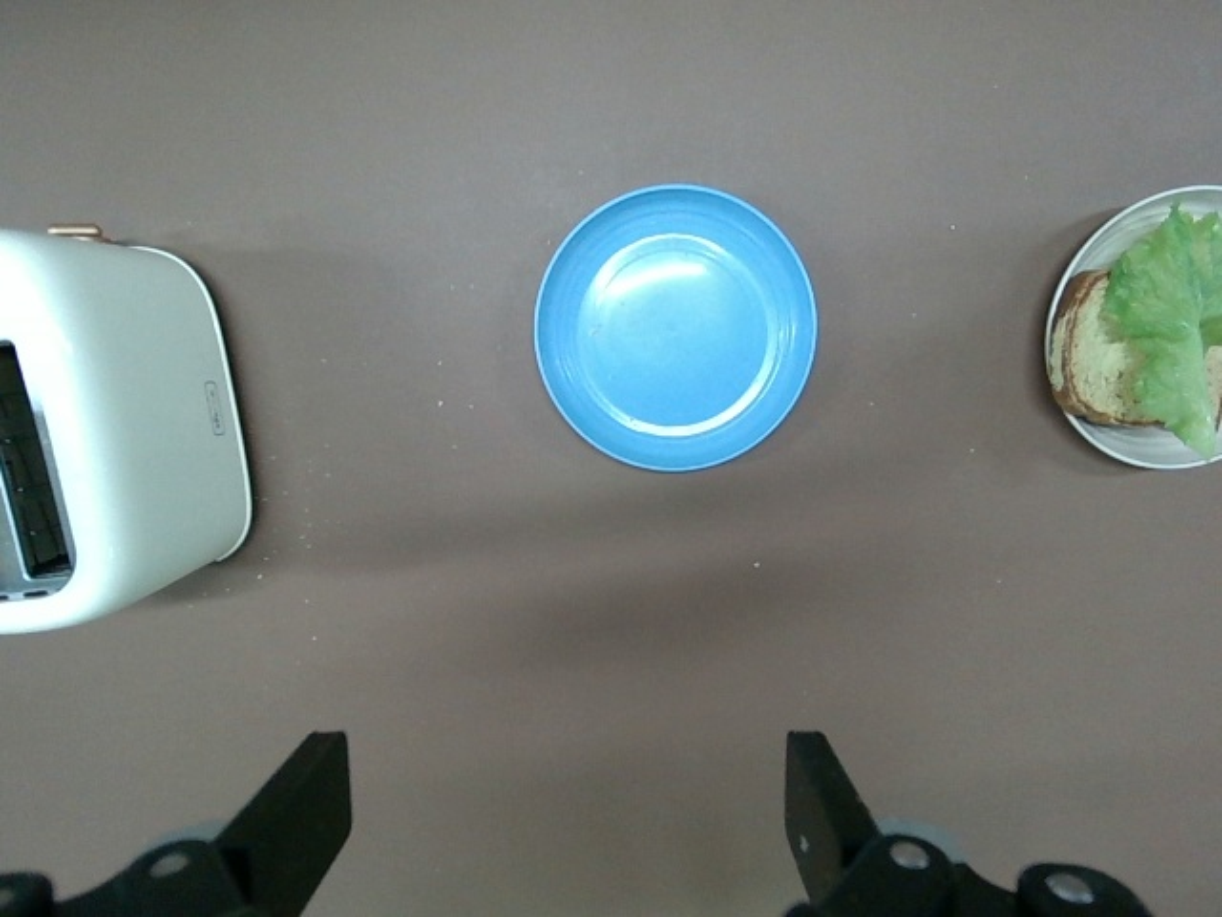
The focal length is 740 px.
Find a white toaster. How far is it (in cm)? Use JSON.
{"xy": [125, 488], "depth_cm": 41.4}
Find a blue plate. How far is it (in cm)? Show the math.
Position in the image: (676, 319)
Edges: (675, 186), (675, 470)
Size in pixels = 470 − 186 = 284 px
Real size ≈ 19.9 cm
Distance from the camera = focal length × real size / size in pixels = 740 × 19.9 / 284 = 51.9 cm
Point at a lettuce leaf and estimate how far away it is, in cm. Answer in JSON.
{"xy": [1165, 285], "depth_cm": 48.0}
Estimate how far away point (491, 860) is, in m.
0.62
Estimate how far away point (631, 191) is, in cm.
52.6
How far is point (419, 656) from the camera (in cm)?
58.7
